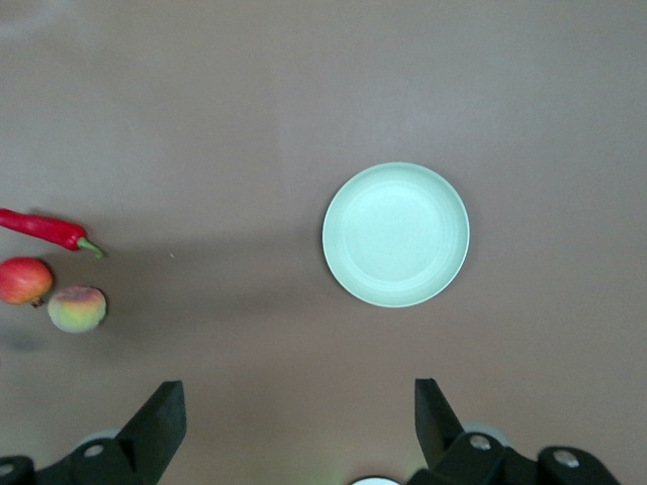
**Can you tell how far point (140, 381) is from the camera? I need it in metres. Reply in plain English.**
Point (140, 381) appears at a camera distance of 0.691 m.

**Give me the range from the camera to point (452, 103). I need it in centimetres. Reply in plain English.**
The camera sees point (452, 103) at a depth of 57.8 cm.

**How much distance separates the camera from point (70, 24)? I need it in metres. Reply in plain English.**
Measured from the camera, point (70, 24) is 0.591 m away.

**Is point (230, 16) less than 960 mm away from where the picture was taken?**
yes

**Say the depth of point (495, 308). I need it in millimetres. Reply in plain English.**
The range from the camera to point (495, 308) is 629 mm.

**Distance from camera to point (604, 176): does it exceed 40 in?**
no

